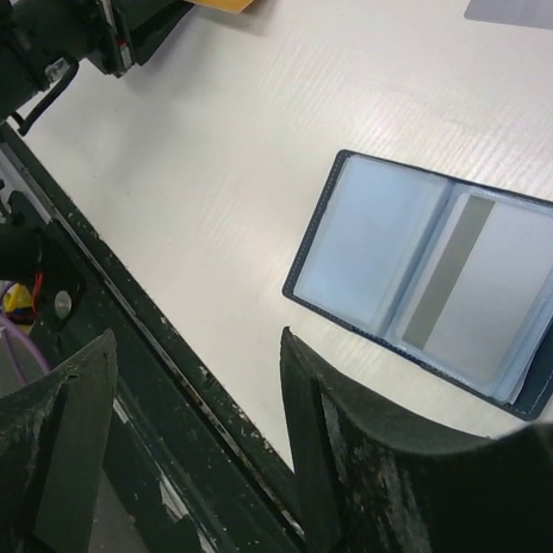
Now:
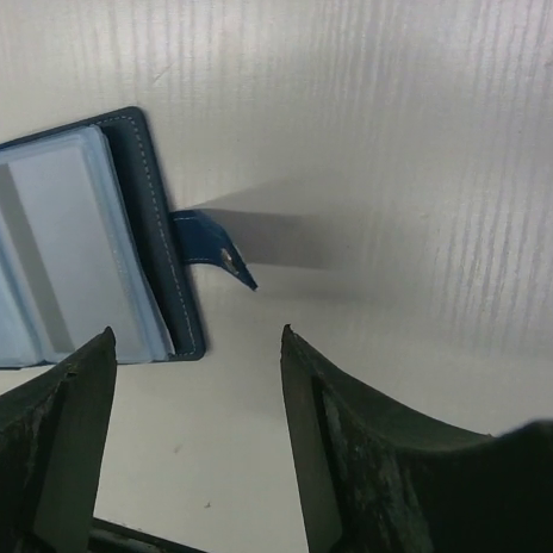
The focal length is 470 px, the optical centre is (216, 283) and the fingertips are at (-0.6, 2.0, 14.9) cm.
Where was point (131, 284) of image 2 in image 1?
[525, 339]
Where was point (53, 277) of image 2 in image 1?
[455, 294]
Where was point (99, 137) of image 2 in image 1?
out of view
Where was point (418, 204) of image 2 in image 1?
out of view
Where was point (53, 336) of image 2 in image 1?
[408, 331]
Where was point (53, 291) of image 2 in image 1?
[445, 302]
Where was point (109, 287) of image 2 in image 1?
[500, 327]
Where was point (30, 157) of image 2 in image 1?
[520, 209]
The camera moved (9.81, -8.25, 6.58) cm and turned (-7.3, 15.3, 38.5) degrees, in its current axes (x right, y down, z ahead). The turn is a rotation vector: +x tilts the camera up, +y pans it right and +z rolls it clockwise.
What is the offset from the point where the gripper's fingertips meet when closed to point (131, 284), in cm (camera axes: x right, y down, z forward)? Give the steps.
Match in image 1: (525, 339)
Lens distortion: small
Corrected for the turn = (525, 339) rotated by (7.3, -15.3, -38.5) degrees = (334, 135)
Disparity in x = 334 - 131 = 203 px
Pixels from centre = 334 - 216 = 118 px
Depth = (focal length * move right - pixels from centre * move ahead) / disparity = (470 * 9.81 - 118 * 6.58) / 203 = (4610.7 - 776.44) / 203 = 3834.26 / 203 = 18.9 cm
Right of the camera = (x - centre x) * depth / focal length = (131 - 216) * 18.9 / 470 = -3.4 cm
Down from the camera = (y - centre y) * depth / focal length = (284 - 283) * 18.9 / 470 = 0.0 cm
From the fingertips = (right, down, depth) - fingertips = (-3.4, 0.0, 18.9) - (-0.6, 2.0, 14.9) = (-2.8, -2.0, 4.0) cm
Would closing now pinch that exact spot? no
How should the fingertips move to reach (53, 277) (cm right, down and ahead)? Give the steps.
Match in image 1: (455, 294)
Lens distortion: small
Corrected for the turn = (455, 294) rotated by (7.3, -15.3, -38.5) degrees = (265, 136)
Disparity in x = 265 - 53 = 212 px
Pixels from centre = 265 - 216 = 49 px
Depth = (focal length * move right - pixels from centre * move ahead) / disparity = (470 * 9.81 - 49 * 6.58) / 212 = (4610.7 - 322.42) / 212 = 4288.28 / 212 = 20.2 cm
Right of the camera = (x - centre x) * depth / focal length = (53 - 216) * 20.2 / 470 = -7.0 cm
Down from the camera = (y - centre y) * depth / focal length = (277 - 283) * 20.2 / 470 = -0.3 cm
From the fingertips = (right, down, depth) - fingertips = (-7.0, -0.3, 20.2) - (-0.6, 2.0, 14.9) = (-6.4, -2.3, 5.3) cm
Would closing now pinch that exact spot? no
